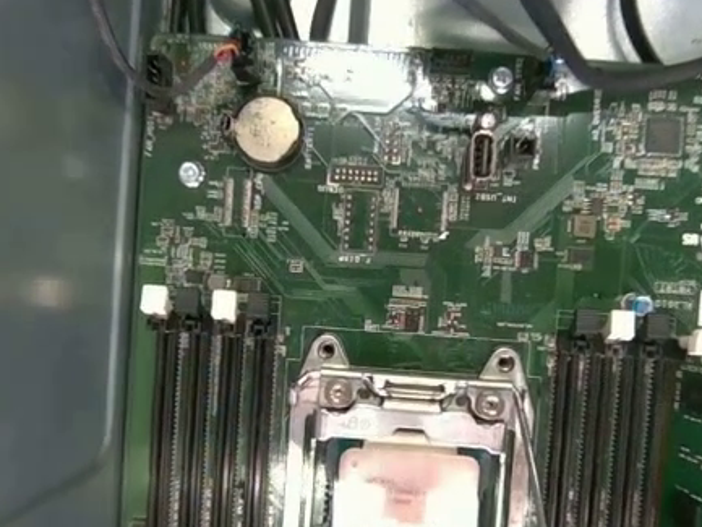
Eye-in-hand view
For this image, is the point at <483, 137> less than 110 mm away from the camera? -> No
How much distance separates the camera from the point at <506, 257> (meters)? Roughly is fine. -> The depth is 0.20 m.
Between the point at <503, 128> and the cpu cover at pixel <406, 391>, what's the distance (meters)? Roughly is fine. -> ~0.09 m
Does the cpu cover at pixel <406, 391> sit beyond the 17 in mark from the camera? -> No
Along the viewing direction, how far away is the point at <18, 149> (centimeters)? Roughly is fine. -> It's roughly 14 cm from the lens.
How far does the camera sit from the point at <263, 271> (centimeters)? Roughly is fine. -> Roughly 20 cm from the viewpoint.
